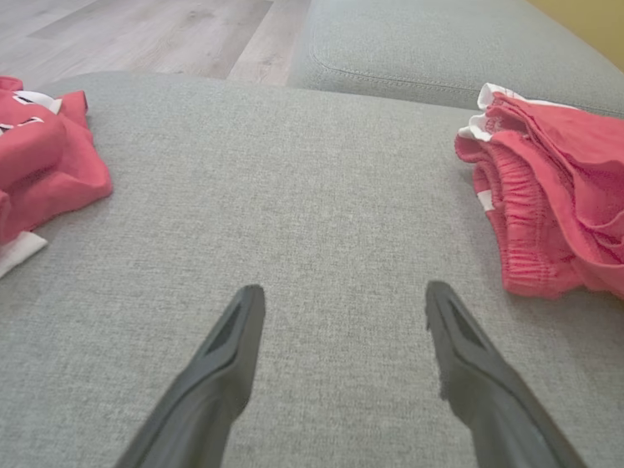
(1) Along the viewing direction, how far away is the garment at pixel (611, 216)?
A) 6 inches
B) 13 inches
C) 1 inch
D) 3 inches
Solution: A
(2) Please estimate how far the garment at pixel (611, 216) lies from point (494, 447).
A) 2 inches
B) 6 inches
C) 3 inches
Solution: B
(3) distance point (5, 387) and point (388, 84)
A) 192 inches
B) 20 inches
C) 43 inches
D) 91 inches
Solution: B
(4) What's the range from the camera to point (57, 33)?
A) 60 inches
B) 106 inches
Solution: A
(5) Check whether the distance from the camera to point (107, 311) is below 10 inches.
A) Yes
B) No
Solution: A
